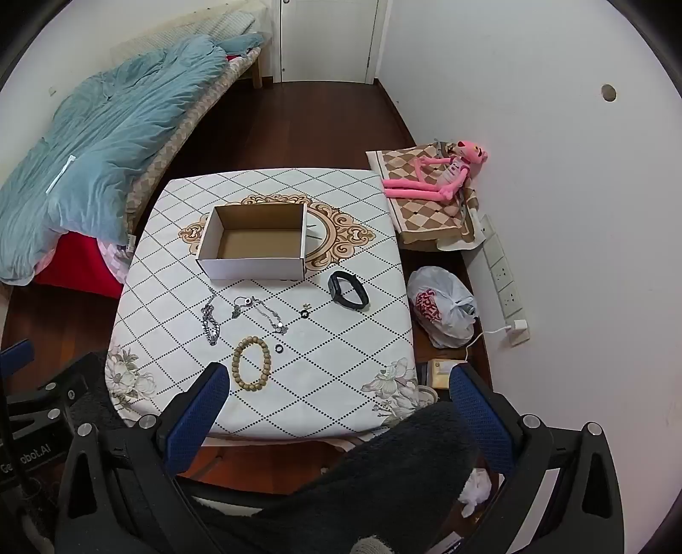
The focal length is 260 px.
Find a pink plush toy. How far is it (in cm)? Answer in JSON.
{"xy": [465, 152], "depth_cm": 72.8}
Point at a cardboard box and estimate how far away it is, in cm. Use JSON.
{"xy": [247, 241], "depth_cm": 48.1}
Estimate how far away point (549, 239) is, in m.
0.506
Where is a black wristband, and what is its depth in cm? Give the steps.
Pixel: (335, 287)
Edge pixels: (332, 300), (360, 283)
Size in the image = sqrt((360 - 332)^2 + (300 - 283)^2) = 33 px
True size: about 5.7 cm
Distance from the camera = focal length * true size / size in the image = 260 * 5.7 / 33 = 44.9 cm
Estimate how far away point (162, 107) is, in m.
0.584
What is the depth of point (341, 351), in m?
0.406
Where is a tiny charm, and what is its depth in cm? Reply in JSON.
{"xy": [256, 385], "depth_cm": 36.4}
